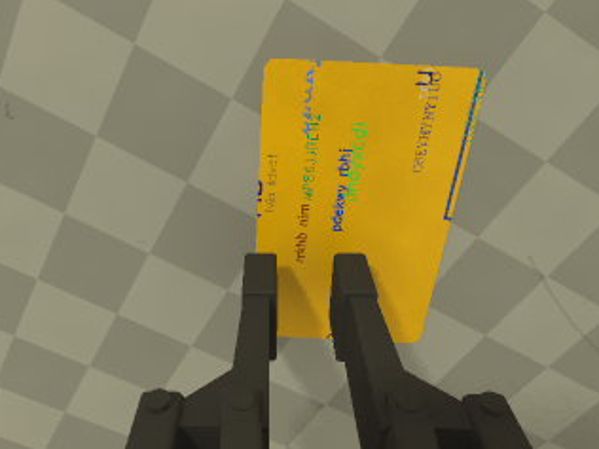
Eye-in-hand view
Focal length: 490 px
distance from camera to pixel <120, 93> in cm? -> About 11.9 centimetres
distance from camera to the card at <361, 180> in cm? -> About 13.2 centimetres
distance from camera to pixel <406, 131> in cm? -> About 12.7 centimetres
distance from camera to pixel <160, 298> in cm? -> About 14.9 centimetres
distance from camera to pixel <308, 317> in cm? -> About 15.4 centimetres
